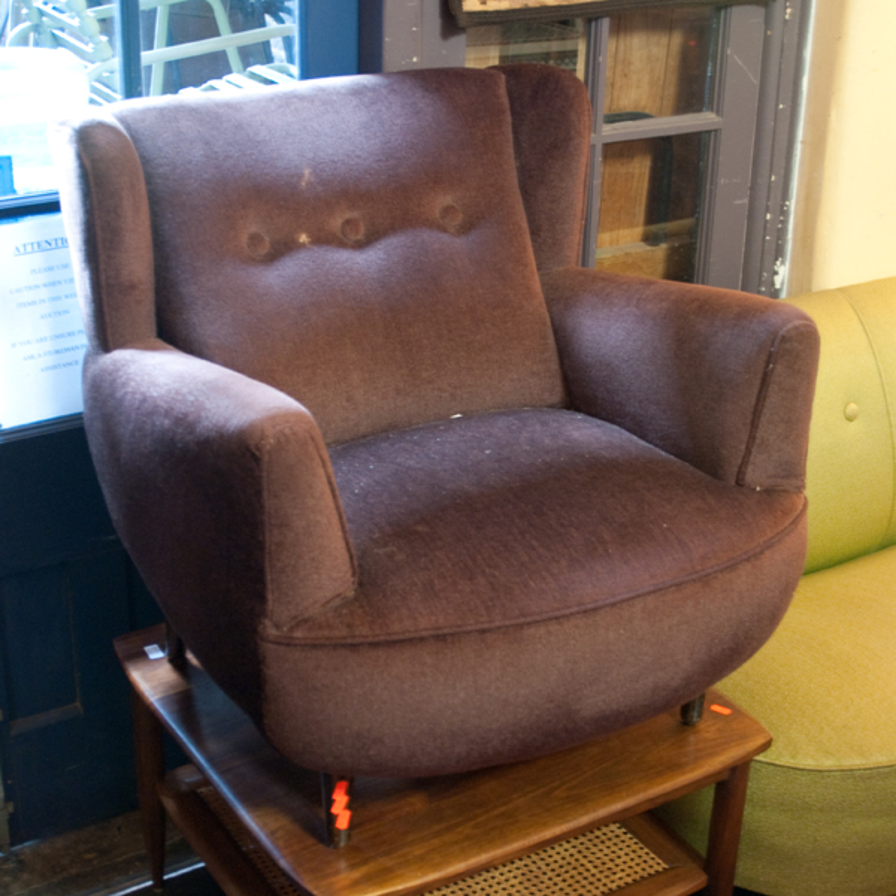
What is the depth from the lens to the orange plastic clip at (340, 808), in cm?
99.2
